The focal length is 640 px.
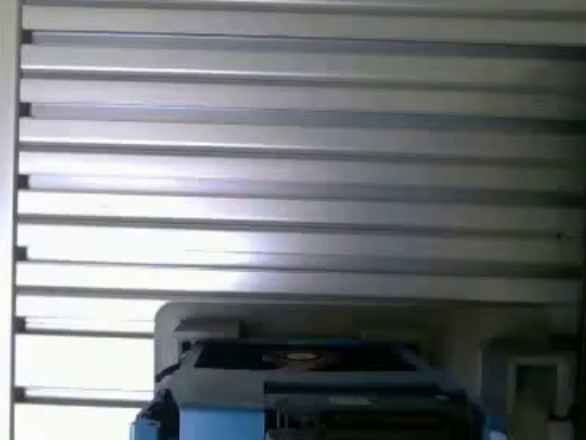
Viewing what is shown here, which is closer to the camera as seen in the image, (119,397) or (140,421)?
(140,421)

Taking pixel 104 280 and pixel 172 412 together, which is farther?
pixel 104 280

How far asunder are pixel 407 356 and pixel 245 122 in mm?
155

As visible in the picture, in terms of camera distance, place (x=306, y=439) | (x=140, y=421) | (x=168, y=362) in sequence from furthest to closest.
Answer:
1. (x=168, y=362)
2. (x=140, y=421)
3. (x=306, y=439)

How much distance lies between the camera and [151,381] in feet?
1.115

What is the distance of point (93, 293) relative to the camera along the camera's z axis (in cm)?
34.3

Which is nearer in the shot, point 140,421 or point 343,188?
point 140,421

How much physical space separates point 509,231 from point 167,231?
188mm

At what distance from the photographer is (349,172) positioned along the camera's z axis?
35.2 centimetres

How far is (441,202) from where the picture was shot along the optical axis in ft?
1.159

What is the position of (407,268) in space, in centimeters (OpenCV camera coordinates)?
(6.2, 2.7, 35.1)

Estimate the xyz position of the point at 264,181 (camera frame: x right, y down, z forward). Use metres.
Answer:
(-0.016, -0.021, 0.350)

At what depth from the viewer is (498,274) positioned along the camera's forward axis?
35.4 cm

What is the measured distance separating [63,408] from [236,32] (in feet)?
0.752

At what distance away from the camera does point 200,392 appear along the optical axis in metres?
0.206

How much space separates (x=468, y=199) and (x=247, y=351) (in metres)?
0.152

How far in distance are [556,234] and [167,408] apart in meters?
0.249

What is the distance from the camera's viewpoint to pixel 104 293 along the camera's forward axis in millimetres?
344

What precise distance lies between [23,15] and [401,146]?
0.722ft

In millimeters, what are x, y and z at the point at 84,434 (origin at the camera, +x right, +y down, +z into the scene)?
(-117, 120, 339)

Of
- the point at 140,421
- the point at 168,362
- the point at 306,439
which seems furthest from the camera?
the point at 168,362

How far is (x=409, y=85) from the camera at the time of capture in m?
0.356

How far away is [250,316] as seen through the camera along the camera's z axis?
0.343 metres
